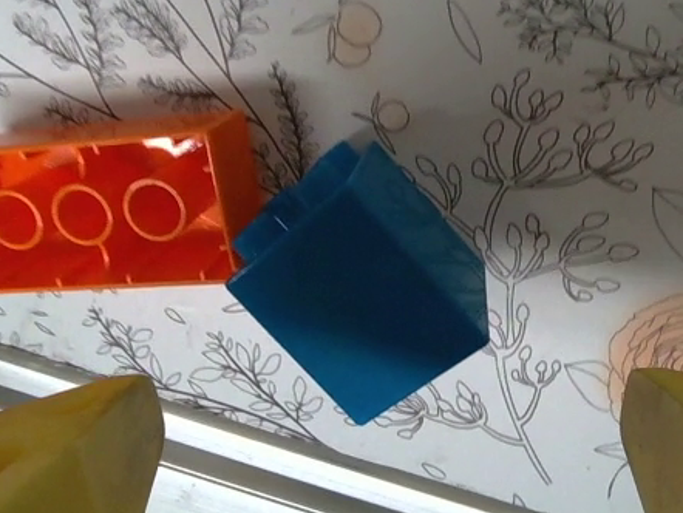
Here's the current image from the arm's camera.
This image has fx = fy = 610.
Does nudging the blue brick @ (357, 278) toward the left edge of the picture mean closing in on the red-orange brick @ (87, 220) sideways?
yes
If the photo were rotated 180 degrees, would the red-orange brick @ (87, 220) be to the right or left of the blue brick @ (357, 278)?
right
